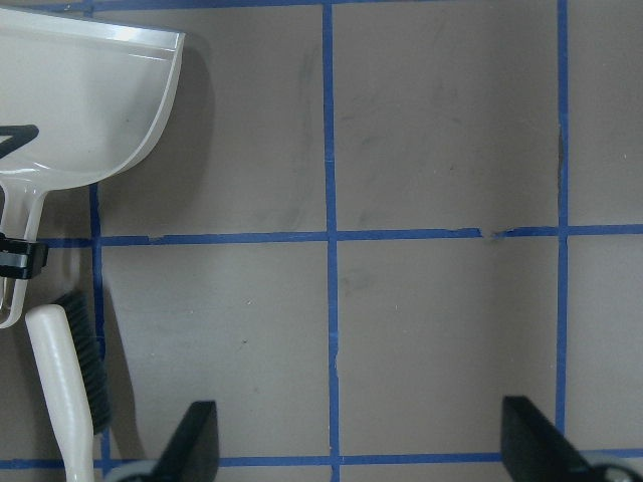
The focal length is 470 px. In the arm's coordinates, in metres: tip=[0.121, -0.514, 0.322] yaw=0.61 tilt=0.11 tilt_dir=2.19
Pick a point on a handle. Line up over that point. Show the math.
Handle: at (52, 341)
Where the gripper would land: (338, 301)
Offset right in the image ~ -0.266 m
Offset up in the image ~ -0.026 m
Image right, in the arm's axes = (cos(yaw), sin(yaw)) = (cos(0.61), sin(0.61)) = (0.820, 0.573)
Image up, in the arm's axes = (-sin(yaw), cos(yaw)) = (-0.573, 0.820)
Move = offset right * image right + offset up * image up = -0.266 * (0.820, 0.573) + (-0.026) * (-0.573, 0.820) = (-0.203, -0.174) m
New position = tip + move = (0.121, -0.514) + (-0.203, -0.174) = (-0.082, -0.688) m
Length of the move = sqrt((-0.203)**2 + (-0.174)**2) = 0.267 m
Lined up to begin with (within 0.02 m)? 0.267 >= 0.02, so no
